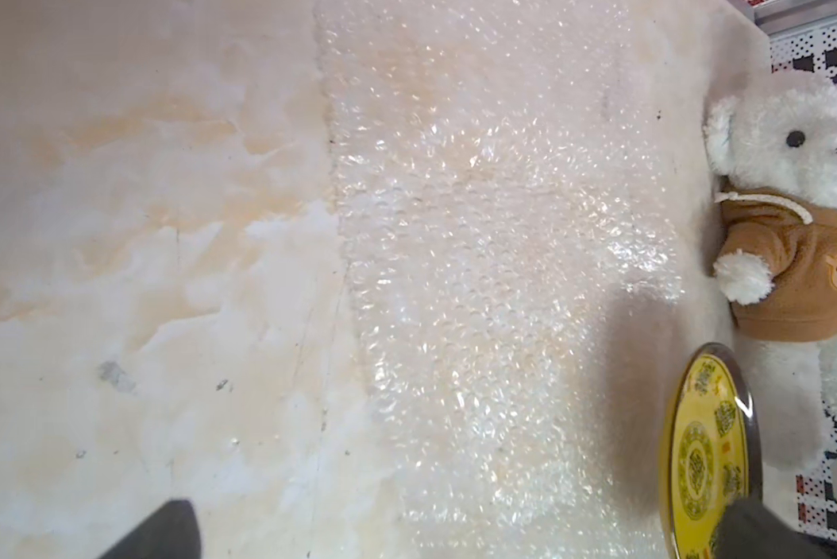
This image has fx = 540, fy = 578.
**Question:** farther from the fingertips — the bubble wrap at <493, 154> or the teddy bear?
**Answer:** The teddy bear.

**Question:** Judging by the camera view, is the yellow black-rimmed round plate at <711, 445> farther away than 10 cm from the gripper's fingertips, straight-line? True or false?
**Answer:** True.

